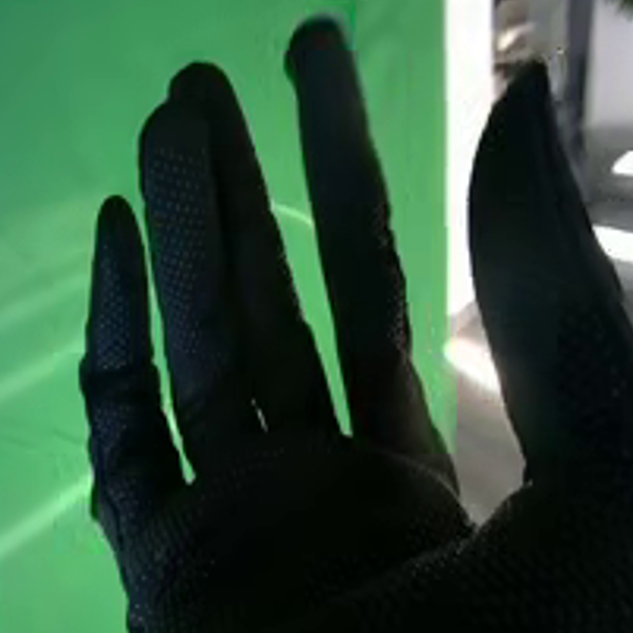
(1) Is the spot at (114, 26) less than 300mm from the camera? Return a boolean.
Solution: False
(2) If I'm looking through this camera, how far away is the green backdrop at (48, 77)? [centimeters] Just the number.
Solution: 58.0
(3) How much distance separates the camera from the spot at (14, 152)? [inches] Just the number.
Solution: 22.3
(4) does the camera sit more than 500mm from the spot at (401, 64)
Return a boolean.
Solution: True
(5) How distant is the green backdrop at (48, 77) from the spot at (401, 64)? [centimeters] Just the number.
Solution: 79.4
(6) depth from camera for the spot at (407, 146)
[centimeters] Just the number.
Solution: 103.3
